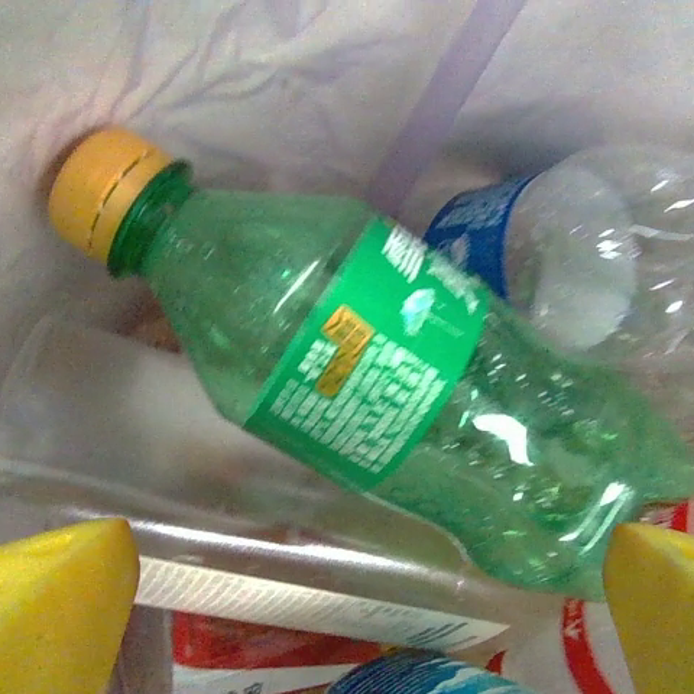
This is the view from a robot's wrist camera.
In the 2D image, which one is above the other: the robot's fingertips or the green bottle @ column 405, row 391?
the green bottle @ column 405, row 391
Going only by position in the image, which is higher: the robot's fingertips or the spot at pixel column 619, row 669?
the robot's fingertips
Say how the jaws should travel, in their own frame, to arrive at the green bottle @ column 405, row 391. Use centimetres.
0.7 right, then 1.4 up, then 2.8 forward
